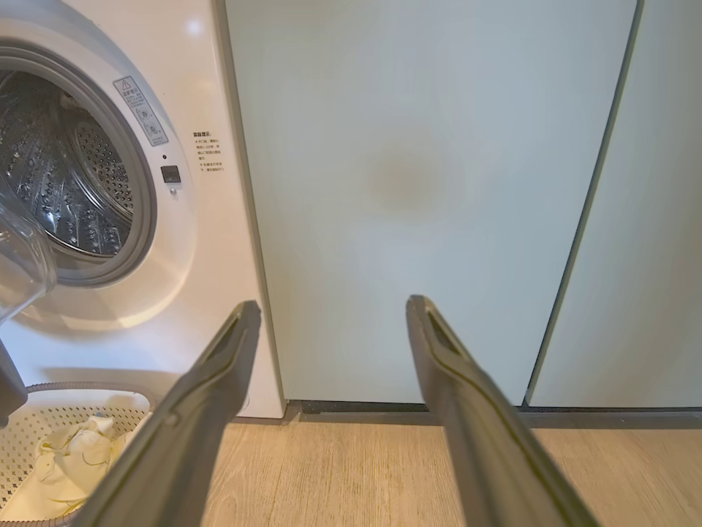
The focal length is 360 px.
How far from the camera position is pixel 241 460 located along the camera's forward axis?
0.614 metres

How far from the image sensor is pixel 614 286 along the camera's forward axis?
1.626 feet

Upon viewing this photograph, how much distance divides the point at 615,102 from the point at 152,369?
2.492ft

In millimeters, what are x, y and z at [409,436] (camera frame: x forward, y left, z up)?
(661, -107, -317)

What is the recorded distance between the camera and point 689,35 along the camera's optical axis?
351mm

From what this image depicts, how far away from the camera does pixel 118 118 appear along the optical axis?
0.419 metres

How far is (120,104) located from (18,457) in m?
0.610

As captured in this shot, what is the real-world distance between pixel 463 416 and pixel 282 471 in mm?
633

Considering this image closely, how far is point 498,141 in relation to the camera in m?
0.409

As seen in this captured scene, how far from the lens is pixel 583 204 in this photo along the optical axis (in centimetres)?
44.3

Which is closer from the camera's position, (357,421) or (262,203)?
(262,203)

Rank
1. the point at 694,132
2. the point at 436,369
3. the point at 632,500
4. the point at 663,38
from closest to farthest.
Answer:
1. the point at 436,369
2. the point at 663,38
3. the point at 694,132
4. the point at 632,500

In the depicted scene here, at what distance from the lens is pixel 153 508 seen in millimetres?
54

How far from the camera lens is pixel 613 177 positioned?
0.424 meters

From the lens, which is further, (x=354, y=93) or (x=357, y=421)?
(x=357, y=421)

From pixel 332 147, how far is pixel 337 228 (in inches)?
4.05

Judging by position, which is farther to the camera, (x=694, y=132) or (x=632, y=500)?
(x=632, y=500)

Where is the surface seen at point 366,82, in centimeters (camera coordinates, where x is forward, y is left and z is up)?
(38.2, -1.6, 19.3)

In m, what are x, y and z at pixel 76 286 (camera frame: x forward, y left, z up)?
(0.551, 0.443, -0.037)

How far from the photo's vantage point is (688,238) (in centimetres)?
45.7

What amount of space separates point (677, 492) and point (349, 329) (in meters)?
0.585

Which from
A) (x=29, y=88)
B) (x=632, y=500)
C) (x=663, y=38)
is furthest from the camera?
(x=632, y=500)

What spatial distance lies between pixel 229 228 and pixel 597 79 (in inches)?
17.86
